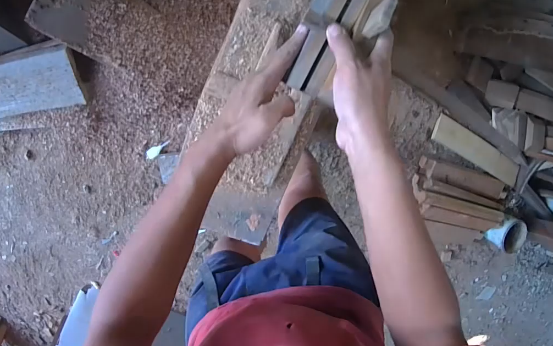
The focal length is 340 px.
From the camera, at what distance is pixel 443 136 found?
1311 millimetres

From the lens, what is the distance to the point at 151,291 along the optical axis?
1.080 feet

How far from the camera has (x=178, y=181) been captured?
14.83 inches

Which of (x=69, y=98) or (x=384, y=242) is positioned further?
(x=69, y=98)

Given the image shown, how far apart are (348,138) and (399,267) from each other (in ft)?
0.49

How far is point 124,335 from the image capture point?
0.29 meters

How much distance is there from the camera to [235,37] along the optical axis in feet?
1.76

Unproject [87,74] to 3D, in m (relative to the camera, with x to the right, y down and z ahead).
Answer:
(-0.647, -0.342, 0.997)

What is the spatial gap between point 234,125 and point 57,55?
855 mm

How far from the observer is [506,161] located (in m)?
1.35

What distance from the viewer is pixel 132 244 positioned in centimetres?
35.1

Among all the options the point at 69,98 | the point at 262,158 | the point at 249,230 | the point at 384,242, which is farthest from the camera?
the point at 69,98

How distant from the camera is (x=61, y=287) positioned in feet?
4.47

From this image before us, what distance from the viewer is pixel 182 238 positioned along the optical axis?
365 mm

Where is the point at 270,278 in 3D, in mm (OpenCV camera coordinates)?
(-11, 188, 588)

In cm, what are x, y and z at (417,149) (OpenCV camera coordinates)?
(59.0, -10.1, 132.9)

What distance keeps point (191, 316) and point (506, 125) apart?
4.597 feet

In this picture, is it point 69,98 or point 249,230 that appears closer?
point 249,230

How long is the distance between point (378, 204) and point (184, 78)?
2.985 feet

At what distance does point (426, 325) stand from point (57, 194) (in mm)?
1430

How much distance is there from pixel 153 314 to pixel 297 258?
314mm

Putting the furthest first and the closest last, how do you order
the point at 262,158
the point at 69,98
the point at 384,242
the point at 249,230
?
1. the point at 69,98
2. the point at 249,230
3. the point at 262,158
4. the point at 384,242
